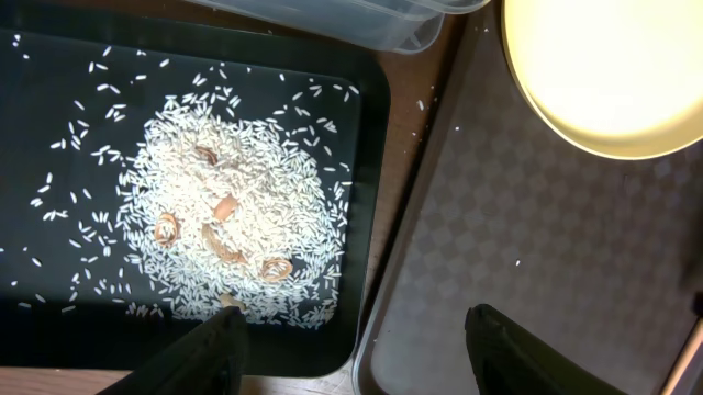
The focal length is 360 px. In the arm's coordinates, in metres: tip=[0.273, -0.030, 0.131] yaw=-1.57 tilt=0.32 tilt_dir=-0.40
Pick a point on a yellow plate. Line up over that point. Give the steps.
Yellow plate: at (606, 60)
Going straight down, the gripper lands at: (325, 215)
Offset right in the image ≈ 0.184 m
Offset up in the image ≈ 0.103 m
Image right, in the arm's axes = (cos(yaw), sin(yaw)) = (cos(-1.57), sin(-1.57)) = (0.001, -1.000)
Image up, in the arm's axes = (-sin(yaw), cos(yaw)) = (1.000, 0.001)
Move = offset right × image right + offset up × image up = 0.184 × (0.001, -1.000) + 0.103 × (1.000, 0.001) = (0.103, -0.184) m
Goal = tip + move = (0.273, -0.030) + (0.103, -0.184) = (0.376, -0.214) m
Distance to move = √(0.103² + (-0.184)²) = 0.211 m
Lined up to begin with (within 0.02 m)? 0.211 ≥ 0.02, so no
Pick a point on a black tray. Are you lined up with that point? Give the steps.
Black tray: at (96, 339)
Going straight down, the gripper lands at: (325, 215)
Offset right in the image ≈ -0.143 m
Offset up in the image ≈ -0.076 m
Image right, in the arm's axes = (cos(yaw), sin(yaw)) = (cos(-1.57), sin(-1.57)) = (0.001, -1.000)
Image up, in the arm's axes = (-sin(yaw), cos(yaw)) = (1.000, 0.001)
Move = offset right × image right + offset up × image up = -0.143 × (0.001, -1.000) + (-0.076) × (1.000, 0.001) = (-0.076, 0.143) m
Goal = tip + move = (0.273, -0.030) + (-0.076, 0.143) = (0.197, 0.113) m
Distance to move = √((-0.076)² + 0.143²) = 0.162 m
Lined up (within 0.02 m)? 0.162 ≥ 0.02, so no
